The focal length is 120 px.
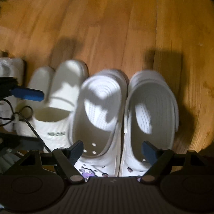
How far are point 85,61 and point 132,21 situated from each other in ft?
0.728

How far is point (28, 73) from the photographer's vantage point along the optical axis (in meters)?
0.459

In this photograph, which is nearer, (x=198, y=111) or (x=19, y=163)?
(x=19, y=163)

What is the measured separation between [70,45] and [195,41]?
0.456 m

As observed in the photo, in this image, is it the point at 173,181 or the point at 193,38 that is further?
the point at 193,38

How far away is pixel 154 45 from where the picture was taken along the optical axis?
1.117 feet

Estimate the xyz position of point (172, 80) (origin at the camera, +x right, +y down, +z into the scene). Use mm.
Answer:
(205, -85, 338)

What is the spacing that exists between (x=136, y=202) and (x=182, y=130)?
1.271 ft

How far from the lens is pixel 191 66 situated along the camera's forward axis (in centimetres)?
31.6

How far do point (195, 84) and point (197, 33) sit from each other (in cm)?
20.3

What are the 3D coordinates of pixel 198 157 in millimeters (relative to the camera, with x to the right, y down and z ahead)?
(66, 36, 65)

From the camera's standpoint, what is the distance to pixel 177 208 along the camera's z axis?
29mm

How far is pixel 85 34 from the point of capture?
0.387 metres

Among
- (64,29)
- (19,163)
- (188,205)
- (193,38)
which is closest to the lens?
(188,205)

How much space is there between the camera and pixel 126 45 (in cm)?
36.0

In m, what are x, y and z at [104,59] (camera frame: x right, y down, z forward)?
(-0.009, -0.156, 0.381)

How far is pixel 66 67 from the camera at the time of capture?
38.3 centimetres

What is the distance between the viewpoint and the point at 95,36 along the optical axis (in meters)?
0.380

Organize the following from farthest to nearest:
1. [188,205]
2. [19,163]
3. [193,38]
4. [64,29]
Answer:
[64,29] > [193,38] > [19,163] > [188,205]

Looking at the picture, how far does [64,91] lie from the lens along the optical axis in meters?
0.387

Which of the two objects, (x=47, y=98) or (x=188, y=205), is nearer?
(x=188, y=205)

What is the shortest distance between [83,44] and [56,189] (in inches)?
17.38

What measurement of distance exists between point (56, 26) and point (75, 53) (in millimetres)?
186
